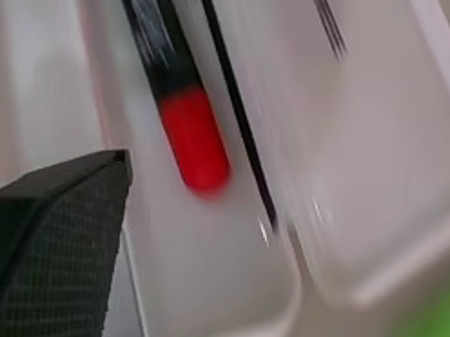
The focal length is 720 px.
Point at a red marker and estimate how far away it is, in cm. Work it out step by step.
Location: (173, 77)
Edge pixels: (142, 58), (187, 43)
Span in the image = √((187 − 142)² + (58 − 43)²) = 47 px
Actual span ≈ 1.6 cm
Depth = focal length × actual span / span in the image = 720 × 1.6 / 47 = 24.5 cm
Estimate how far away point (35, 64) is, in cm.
24.9
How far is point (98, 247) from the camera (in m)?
0.089
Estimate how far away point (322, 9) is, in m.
0.214
